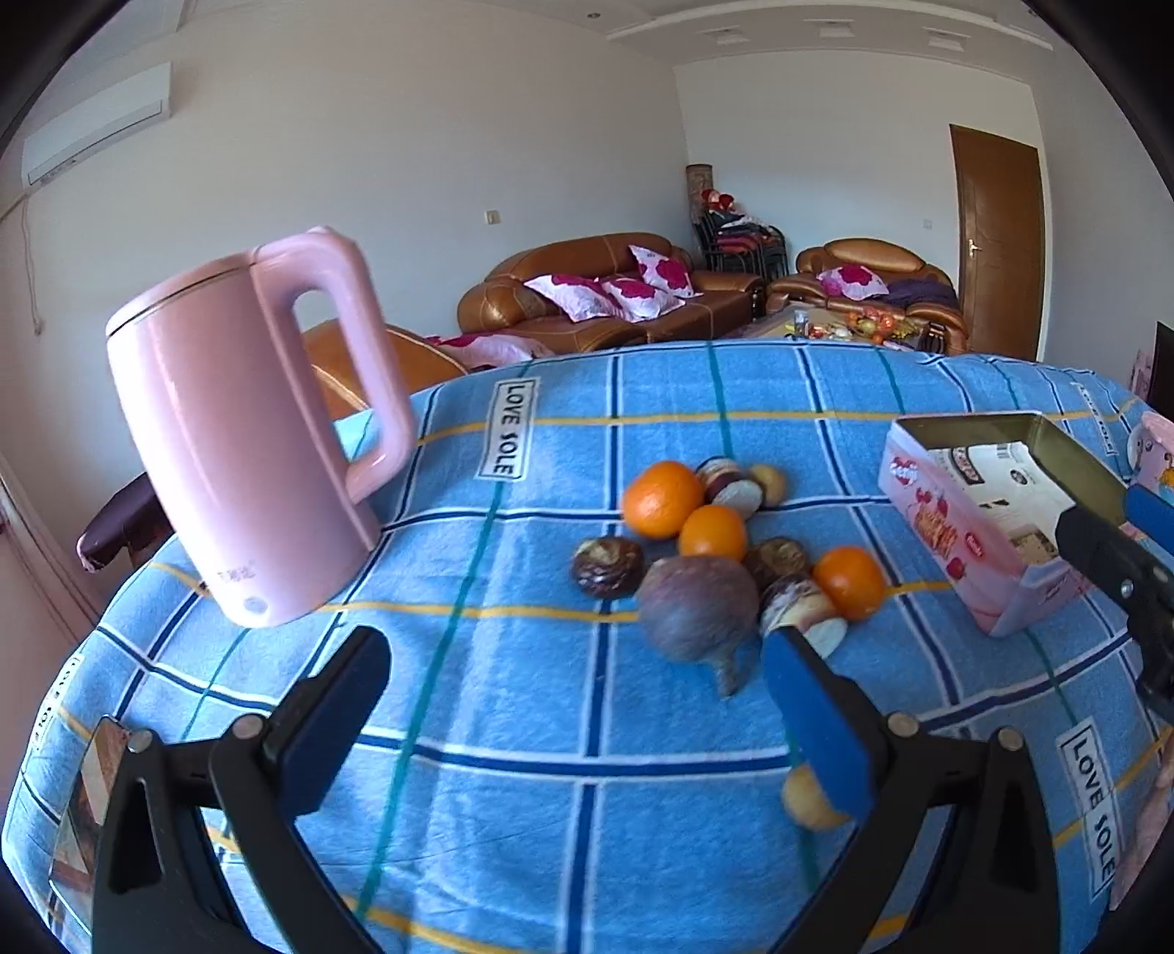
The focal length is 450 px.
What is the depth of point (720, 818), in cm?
12.2
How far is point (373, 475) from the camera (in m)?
0.261
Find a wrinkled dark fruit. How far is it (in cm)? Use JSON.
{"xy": [609, 564], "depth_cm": 21.5}
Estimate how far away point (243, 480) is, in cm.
19.7
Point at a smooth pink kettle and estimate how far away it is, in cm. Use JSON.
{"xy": [254, 481], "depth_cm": 20.2}
